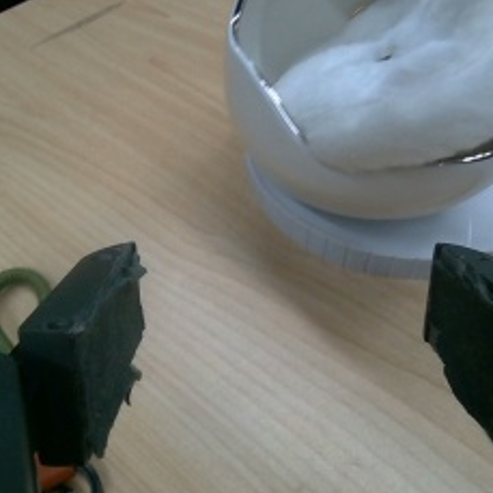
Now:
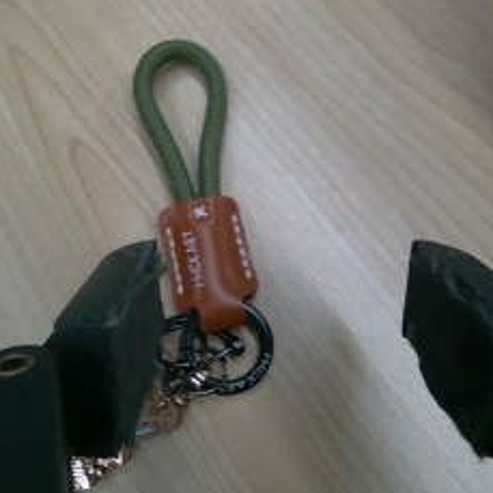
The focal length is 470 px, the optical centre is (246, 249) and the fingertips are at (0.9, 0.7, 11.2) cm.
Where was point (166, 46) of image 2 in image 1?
[6, 273]
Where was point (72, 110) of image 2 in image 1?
out of view
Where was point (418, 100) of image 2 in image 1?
[196, 268]
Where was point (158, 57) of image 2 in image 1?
out of view
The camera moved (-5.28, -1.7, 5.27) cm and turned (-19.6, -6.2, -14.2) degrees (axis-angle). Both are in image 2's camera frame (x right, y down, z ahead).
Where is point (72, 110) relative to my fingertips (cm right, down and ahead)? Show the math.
In image 1: out of view, so can't triangulate
Depth by eye ~ 16.7 cm
Right of the camera = (x - centre x) * depth / focal length = (72 - 246) * 16.7 / 470 = -6.2 cm
Down from the camera = (y - centre y) * depth / focal length = (110 - 249) * 16.7 / 470 = -4.9 cm
From the fingertips = (right, down, depth) - fingertips = (-6.2, -4.9, 16.7) - (0.9, 0.7, 11.2) = (-7.1, -5.6, 5.5) cm
Between the fingers? no
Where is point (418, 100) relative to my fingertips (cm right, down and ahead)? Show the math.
In image 1: (196, 268)
Lens distortion: small
Without the rotation = (196, 268) rotated by (19.6, 6.2, 14.2) degrees = (263, 97)
Disparity in x = 263 - 418 = -155 px
Pixels from centre = 263 - 246 = 17 px
Depth = (focal length * move right - pixels from centre * move ahead) / disparity = (470 * (-5.28) - 17 * 5.27) / (-155) = (-2481.6 - 89.59) / (-155) = -2571.19 / (-155) = 16.6 cm
Right of the camera = (x - centre x) * depth / focal length = (418 - 246) * 16.6 / 470 = 6.1 cm
Down from the camera = (y - centre y) * depth / focal length = (100 - 249) * 16.6 / 470 = -5.3 cm
From the fingertips = (right, down, depth) - fingertips = (6.1, -5.3, 16.6) - (0.9, 0.7, 11.2) = (5.2, -6.0, 5.4) cm
Between the fingers? no
